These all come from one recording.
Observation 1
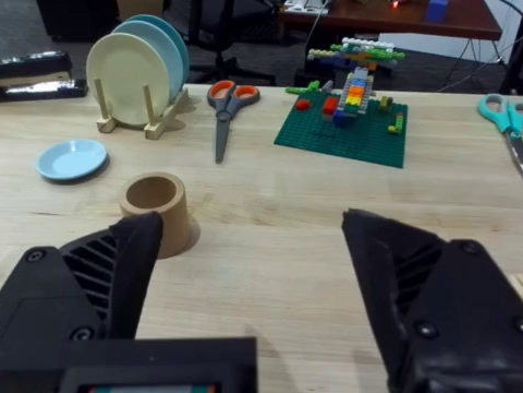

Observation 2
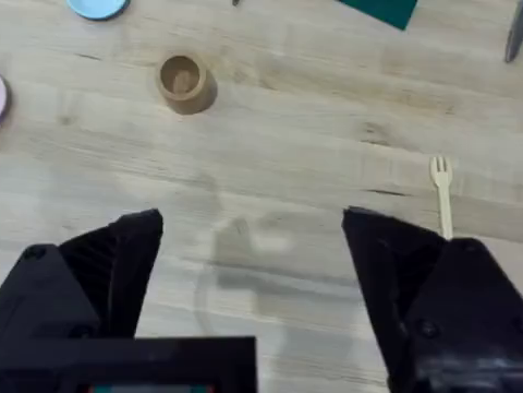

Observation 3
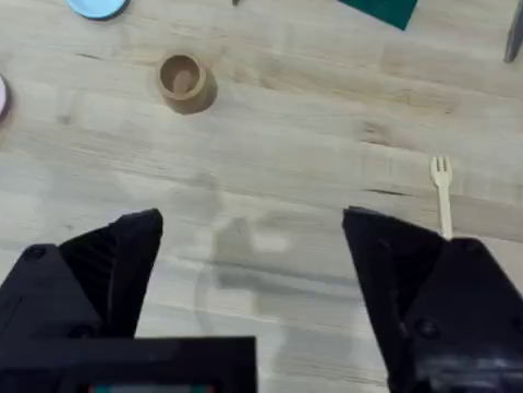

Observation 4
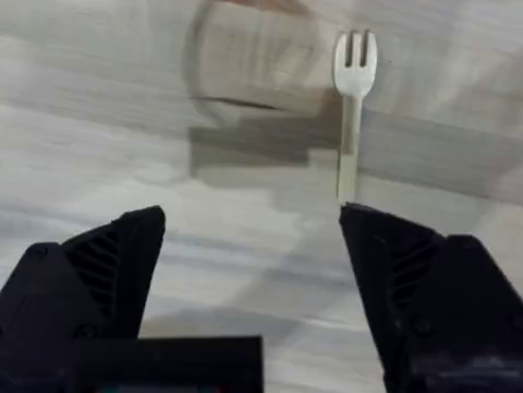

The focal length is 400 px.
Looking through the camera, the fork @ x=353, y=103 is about 25.3 cm away.
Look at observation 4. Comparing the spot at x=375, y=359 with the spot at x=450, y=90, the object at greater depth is the spot at x=375, y=359.
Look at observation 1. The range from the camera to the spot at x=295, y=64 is 279.1 cm.
